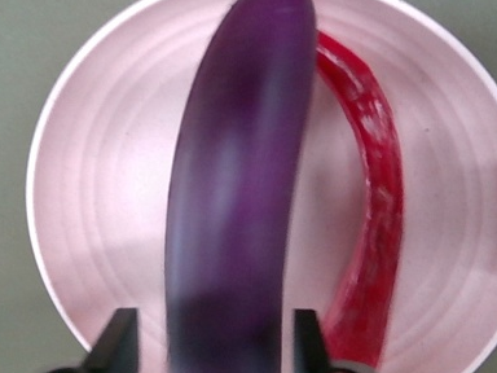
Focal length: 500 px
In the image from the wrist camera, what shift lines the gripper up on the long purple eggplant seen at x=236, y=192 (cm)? right: 0.8 / up: 5.3
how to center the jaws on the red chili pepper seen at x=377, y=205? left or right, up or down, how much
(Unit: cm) right: 6.3 / up: 3.5
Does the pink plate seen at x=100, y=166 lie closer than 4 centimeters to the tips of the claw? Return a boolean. False
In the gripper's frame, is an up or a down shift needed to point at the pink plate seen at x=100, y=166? up
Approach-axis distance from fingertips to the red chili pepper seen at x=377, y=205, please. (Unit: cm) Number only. 4.2
